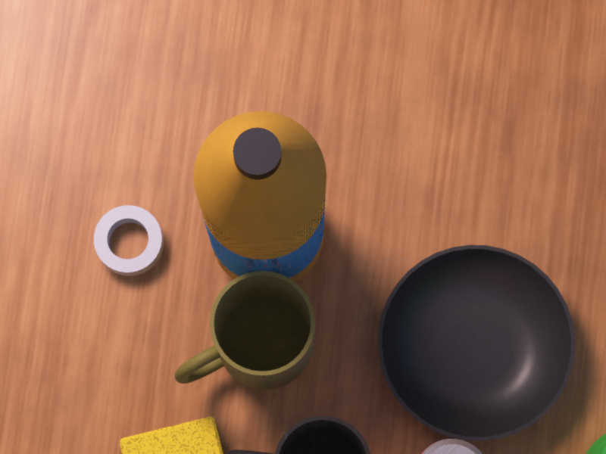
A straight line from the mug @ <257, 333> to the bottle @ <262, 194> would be 0.3 m long.
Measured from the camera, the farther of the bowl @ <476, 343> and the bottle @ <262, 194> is the bowl.
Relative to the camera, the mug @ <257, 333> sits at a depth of 1.5 m.
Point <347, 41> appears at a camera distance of 1.5 m.
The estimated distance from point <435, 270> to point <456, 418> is 0.1 m.
